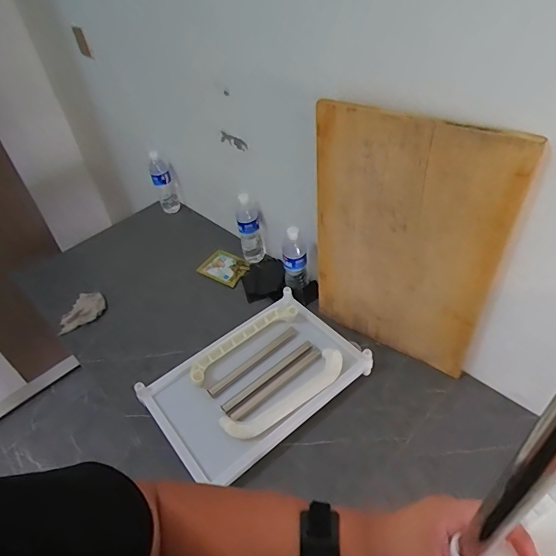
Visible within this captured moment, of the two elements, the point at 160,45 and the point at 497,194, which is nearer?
the point at 497,194

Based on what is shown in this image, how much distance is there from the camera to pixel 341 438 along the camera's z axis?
2.794 ft

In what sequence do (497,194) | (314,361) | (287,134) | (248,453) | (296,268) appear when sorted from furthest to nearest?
(287,134) → (296,268) → (314,361) → (248,453) → (497,194)

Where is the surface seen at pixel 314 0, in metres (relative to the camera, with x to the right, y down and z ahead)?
(0.092, -0.706, 1.074)

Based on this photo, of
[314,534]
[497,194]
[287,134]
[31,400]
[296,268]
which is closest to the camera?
[314,534]

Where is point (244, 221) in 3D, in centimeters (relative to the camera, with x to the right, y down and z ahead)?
(-9.1, -15.2, 114.0)

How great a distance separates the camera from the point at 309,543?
15.17 inches

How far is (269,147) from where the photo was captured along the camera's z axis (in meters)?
1.517

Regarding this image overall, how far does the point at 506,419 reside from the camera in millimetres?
854

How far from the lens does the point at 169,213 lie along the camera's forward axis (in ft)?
4.755

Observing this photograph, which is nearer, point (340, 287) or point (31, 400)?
point (340, 287)

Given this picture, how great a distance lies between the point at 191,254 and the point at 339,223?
0.750 meters

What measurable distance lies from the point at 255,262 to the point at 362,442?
23.25 inches

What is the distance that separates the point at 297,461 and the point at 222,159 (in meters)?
1.062

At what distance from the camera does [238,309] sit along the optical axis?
46.67 inches

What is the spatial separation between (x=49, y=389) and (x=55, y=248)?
65.9cm

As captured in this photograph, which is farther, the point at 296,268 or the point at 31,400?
the point at 31,400

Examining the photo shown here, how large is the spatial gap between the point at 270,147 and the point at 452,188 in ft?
3.114

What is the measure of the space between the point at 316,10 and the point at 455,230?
0.780m

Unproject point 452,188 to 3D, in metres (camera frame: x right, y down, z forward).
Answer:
(0.281, -0.144, 0.681)

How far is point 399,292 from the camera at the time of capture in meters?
0.869

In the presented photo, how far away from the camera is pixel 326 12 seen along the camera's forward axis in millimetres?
1147

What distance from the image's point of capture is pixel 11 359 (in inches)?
66.23
